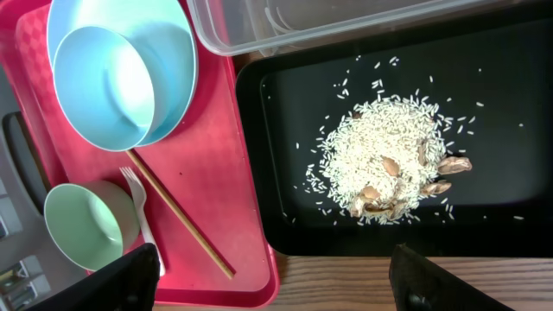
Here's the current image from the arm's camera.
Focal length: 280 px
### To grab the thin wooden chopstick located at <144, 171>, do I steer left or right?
Left

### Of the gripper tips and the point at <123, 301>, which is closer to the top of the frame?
The gripper tips

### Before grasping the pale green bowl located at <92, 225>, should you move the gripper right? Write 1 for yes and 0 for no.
0

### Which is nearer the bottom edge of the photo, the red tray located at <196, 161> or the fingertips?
The fingertips

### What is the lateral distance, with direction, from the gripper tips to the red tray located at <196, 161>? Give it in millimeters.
89 millimeters left

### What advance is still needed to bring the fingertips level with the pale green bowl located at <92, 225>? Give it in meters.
Around 0.238 meters

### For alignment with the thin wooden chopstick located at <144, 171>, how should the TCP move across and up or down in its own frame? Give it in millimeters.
157 millimeters left / 87 millimeters down

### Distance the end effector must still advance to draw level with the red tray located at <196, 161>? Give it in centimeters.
Around 21.4 centimeters

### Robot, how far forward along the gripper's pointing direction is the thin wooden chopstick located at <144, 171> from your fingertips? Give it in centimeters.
Around 22.5 centimeters

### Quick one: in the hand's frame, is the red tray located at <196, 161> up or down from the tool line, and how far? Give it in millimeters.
68 millimeters down

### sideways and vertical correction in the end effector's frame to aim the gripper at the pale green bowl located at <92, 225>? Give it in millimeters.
254 millimeters left / 181 millimeters down

